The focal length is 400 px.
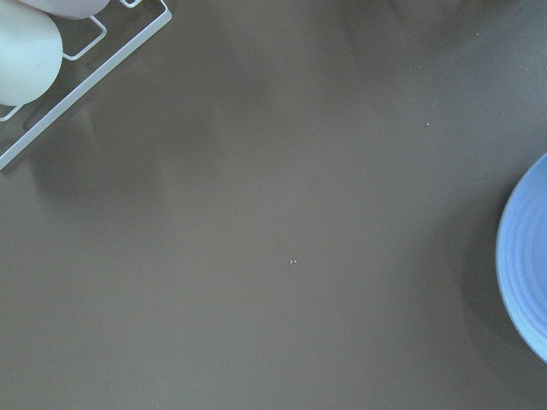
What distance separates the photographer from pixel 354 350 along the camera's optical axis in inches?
14.15

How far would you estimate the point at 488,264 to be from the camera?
0.357 metres

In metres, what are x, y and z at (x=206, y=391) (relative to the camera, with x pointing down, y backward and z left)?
(0.170, -0.365, 0.062)

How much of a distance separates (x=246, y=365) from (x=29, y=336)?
208mm

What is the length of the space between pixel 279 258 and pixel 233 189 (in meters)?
0.076

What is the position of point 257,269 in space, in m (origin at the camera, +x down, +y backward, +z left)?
(0.057, -0.365, 0.015)

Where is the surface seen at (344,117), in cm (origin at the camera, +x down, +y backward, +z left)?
(-8.2, -36.4, -6.5)

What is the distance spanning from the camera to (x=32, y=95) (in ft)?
1.008

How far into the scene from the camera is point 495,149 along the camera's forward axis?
14.08 inches

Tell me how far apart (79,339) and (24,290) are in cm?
7.0

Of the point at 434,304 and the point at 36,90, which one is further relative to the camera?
the point at 434,304

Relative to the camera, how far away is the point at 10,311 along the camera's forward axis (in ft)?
1.234

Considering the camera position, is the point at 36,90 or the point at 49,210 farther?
the point at 49,210

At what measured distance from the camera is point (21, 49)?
28.5cm

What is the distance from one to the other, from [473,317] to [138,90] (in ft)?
1.221

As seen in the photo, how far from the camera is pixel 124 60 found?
376mm

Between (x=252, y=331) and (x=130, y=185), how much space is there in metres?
0.177

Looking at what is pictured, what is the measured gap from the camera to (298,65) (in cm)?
36.7

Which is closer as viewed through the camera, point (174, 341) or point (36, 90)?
point (36, 90)

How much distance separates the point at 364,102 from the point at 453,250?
157mm

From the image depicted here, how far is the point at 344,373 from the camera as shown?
1.180ft
